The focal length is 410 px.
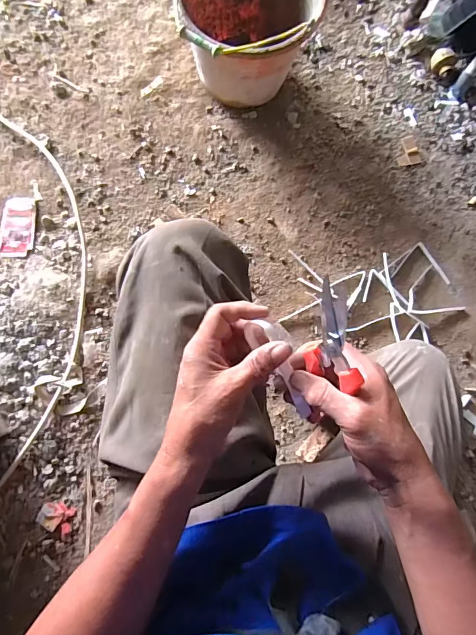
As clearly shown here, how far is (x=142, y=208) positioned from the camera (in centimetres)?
83.8

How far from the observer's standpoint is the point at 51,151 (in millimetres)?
839

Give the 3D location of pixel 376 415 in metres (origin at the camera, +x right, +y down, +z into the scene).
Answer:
(0.112, 0.079, 0.341)

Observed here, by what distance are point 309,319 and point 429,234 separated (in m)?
0.31

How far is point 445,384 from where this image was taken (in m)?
0.65

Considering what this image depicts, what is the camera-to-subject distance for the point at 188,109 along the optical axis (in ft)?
2.87

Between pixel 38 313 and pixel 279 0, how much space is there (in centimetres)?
79.2

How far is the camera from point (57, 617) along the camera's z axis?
323mm

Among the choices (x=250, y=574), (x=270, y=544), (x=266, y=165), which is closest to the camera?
(x=250, y=574)

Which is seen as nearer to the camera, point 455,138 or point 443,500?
point 443,500

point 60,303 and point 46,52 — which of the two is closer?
point 60,303

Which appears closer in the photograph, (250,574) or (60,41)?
(250,574)

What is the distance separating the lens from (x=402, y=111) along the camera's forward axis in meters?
0.89

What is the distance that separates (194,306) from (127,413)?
136 millimetres

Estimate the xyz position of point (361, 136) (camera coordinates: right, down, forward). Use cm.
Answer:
(27.0, -39.8, 88.6)

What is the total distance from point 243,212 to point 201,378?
0.57 metres

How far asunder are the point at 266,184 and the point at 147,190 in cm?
25.2

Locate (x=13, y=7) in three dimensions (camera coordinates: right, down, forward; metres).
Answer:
(-0.528, -0.729, 0.909)

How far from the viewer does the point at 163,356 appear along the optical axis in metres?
0.44

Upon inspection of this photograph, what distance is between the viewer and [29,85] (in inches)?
34.41

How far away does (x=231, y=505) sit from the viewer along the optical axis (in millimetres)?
420

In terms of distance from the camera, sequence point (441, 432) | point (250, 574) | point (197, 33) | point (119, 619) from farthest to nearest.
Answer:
point (197, 33), point (441, 432), point (250, 574), point (119, 619)

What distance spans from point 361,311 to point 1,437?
70.1 cm
